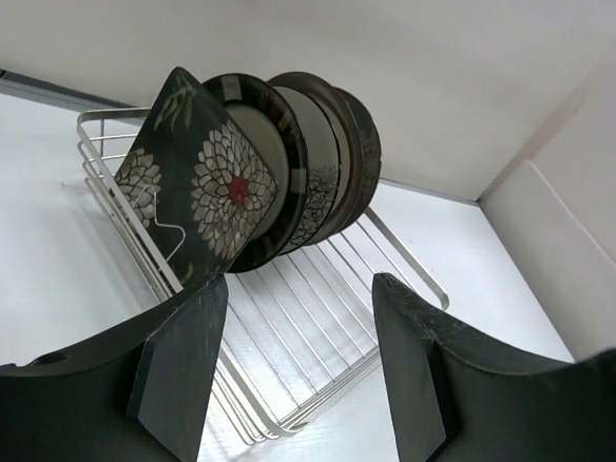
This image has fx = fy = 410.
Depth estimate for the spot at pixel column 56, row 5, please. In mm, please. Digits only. 529
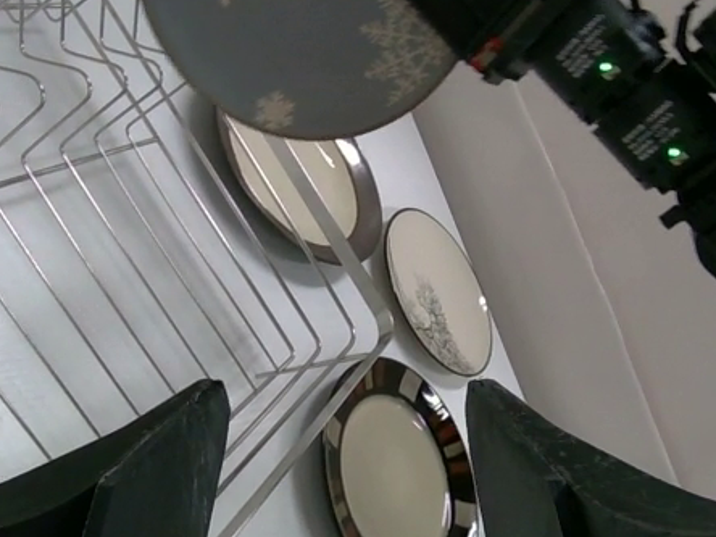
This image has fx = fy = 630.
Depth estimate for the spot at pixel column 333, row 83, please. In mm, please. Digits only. 391
